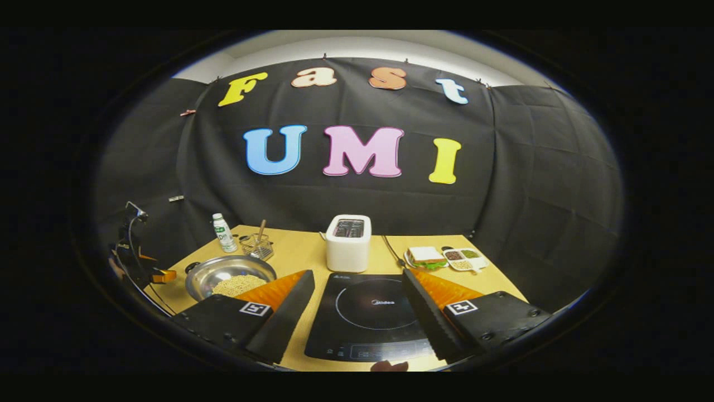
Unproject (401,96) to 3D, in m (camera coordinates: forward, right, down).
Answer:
(0.588, 0.216, -0.647)

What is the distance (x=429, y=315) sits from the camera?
0.245 feet

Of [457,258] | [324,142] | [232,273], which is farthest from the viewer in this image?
[324,142]

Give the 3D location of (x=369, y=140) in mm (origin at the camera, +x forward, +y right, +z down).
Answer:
(696, 55, -376)

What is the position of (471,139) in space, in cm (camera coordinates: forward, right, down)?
(65.0, 62.1, -46.3)

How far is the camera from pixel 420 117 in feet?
2.08

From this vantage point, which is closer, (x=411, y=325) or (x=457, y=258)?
(x=411, y=325)

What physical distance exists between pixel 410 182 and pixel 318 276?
610 millimetres

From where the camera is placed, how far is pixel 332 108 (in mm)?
628

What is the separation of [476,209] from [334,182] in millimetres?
831

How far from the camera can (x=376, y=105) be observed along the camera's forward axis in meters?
0.62

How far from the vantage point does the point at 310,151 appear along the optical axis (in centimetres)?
71.7

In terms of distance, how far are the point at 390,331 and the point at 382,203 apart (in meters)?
0.66

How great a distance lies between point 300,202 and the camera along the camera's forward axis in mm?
824

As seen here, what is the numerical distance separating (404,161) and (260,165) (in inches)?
28.52

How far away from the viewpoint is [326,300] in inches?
12.98

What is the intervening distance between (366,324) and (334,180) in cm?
67.9

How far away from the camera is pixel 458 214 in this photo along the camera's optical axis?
0.83 metres

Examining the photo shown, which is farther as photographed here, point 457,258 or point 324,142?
point 324,142

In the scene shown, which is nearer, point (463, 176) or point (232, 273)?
point (232, 273)

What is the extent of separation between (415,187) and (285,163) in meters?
0.65

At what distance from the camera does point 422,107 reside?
0.61 metres

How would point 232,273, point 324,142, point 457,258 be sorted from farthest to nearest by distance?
point 324,142
point 457,258
point 232,273
